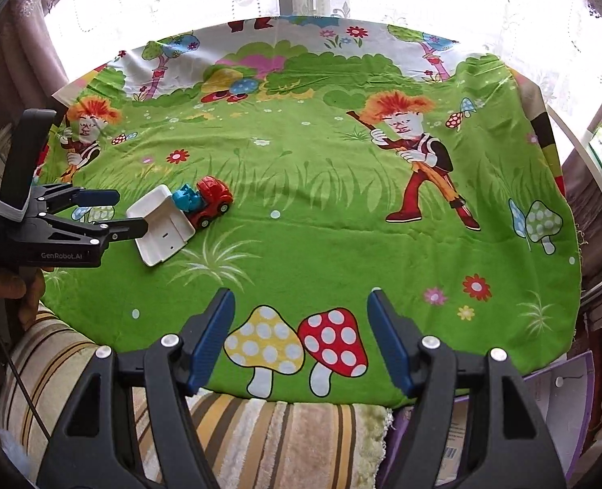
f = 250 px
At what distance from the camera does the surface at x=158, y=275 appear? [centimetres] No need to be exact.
About 22 cm.
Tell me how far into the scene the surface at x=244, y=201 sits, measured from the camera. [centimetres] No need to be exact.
About 26 cm.
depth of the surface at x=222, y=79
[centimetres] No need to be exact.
About 40 cm.
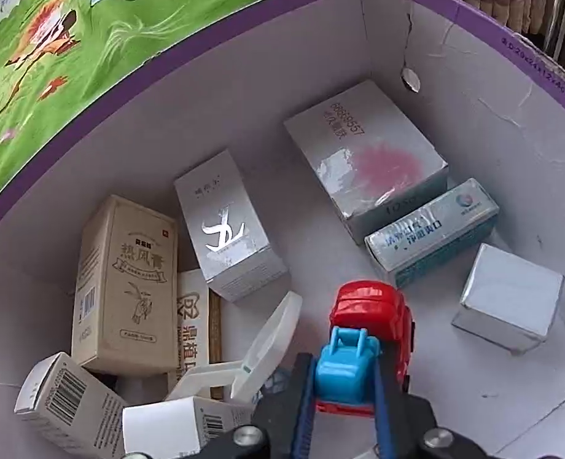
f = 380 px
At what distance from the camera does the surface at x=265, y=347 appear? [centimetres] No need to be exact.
About 16 cm.
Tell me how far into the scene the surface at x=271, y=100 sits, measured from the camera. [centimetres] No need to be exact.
About 23 cm.
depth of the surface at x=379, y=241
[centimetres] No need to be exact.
About 18 cm.
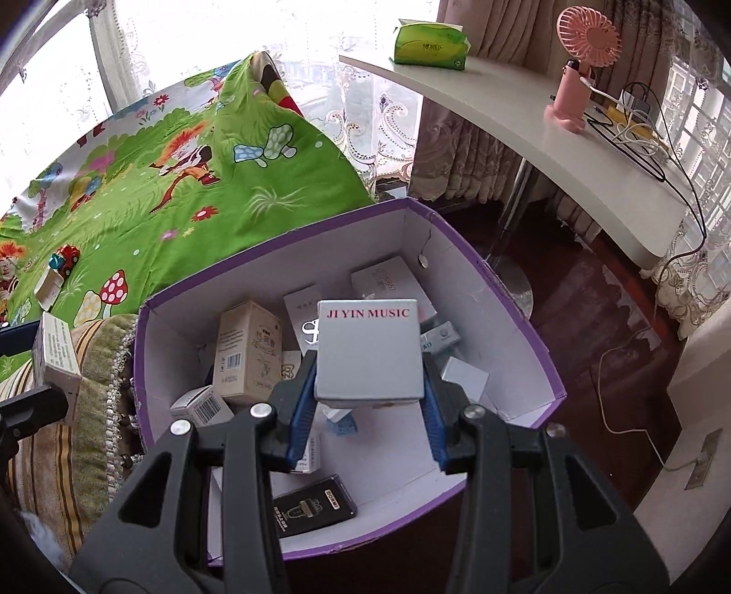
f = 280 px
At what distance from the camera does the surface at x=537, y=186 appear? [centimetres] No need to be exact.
About 106 cm.
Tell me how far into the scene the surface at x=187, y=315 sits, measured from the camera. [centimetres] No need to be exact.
About 25 cm.
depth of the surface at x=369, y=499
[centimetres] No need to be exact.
About 21 cm.
